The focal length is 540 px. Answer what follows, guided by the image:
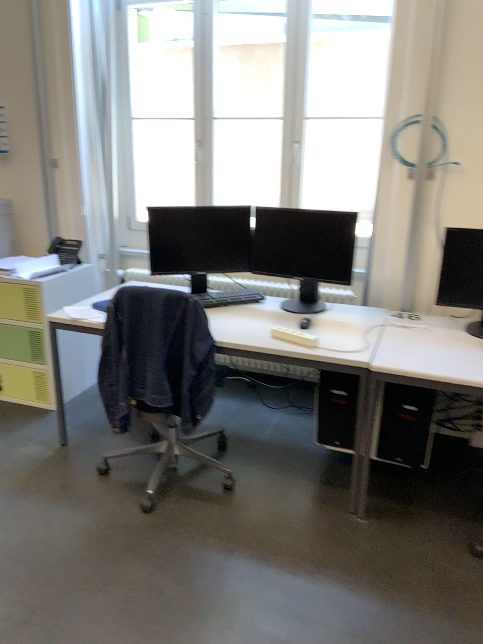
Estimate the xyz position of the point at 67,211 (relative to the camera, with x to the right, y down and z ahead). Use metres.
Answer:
(-1.13, -0.68, 3.51)

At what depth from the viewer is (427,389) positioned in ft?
8.11

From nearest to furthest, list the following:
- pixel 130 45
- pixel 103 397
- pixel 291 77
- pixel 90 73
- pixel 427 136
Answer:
1. pixel 103 397
2. pixel 427 136
3. pixel 291 77
4. pixel 90 73
5. pixel 130 45

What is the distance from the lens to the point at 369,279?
2963mm

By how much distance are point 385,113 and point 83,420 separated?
7.83 feet

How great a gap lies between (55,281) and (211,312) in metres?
1.13

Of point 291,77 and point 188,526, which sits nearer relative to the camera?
point 188,526

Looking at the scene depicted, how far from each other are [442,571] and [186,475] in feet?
3.89

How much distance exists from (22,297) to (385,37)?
2426 mm

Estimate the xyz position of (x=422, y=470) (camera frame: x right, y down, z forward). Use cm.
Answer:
(90, 77, 266)

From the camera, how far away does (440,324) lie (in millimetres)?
2670

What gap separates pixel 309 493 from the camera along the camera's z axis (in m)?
2.52

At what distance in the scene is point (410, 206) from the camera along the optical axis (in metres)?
2.76

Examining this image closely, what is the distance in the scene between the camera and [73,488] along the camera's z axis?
2520mm

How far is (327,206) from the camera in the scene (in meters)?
3.42

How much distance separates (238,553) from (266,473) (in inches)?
22.6

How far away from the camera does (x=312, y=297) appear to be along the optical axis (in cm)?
286

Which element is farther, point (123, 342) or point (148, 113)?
point (148, 113)

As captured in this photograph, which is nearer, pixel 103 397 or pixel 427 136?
pixel 103 397

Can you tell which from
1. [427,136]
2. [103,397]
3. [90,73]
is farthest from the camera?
[90,73]

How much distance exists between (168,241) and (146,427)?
1.03m

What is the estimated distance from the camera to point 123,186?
3852 mm

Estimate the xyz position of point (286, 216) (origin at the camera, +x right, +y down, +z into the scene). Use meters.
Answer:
(0.24, -0.51, 2.78)
